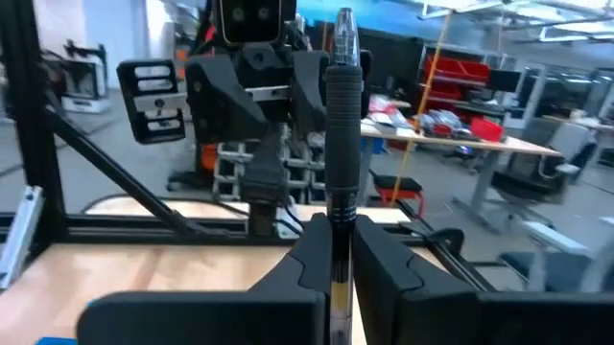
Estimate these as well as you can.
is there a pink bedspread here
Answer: no
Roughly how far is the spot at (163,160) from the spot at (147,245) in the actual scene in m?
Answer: 2.8 m
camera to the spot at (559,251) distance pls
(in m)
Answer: 1.3 m
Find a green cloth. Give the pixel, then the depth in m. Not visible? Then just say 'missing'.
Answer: missing
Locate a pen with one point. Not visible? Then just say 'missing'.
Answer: (342,114)
